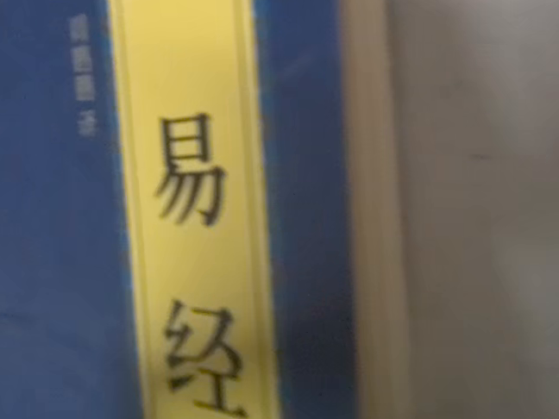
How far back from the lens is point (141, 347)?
10.5cm
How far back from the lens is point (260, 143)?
8.5cm
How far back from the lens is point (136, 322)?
10.4cm
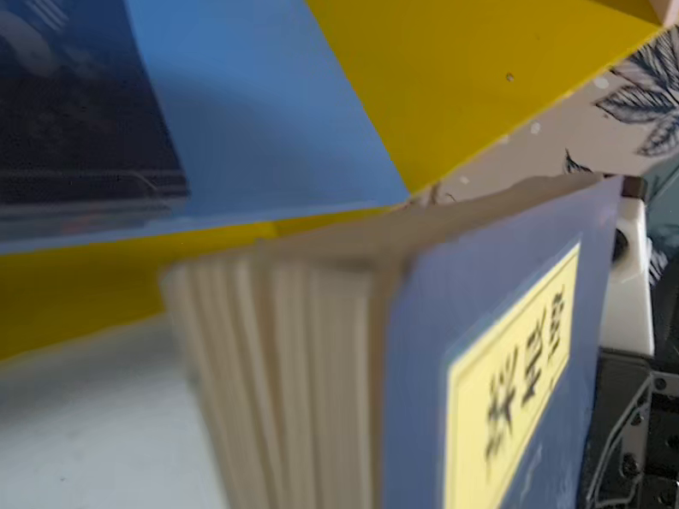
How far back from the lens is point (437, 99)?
49.8cm
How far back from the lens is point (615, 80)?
71.7cm
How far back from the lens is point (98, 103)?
21.7cm
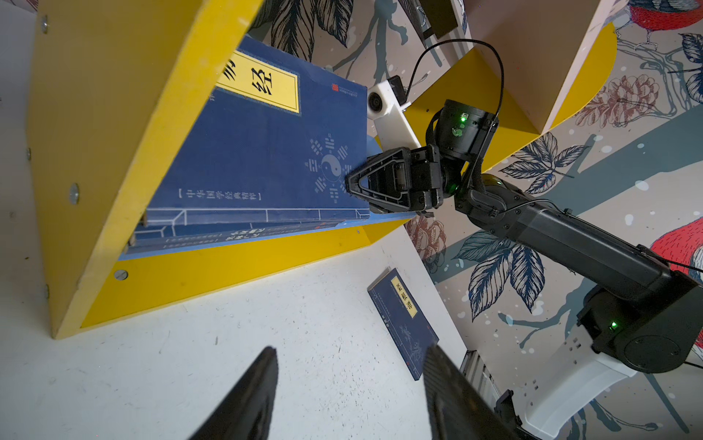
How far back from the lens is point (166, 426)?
21.4cm
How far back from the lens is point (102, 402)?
19.5cm
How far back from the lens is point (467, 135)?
30.4cm
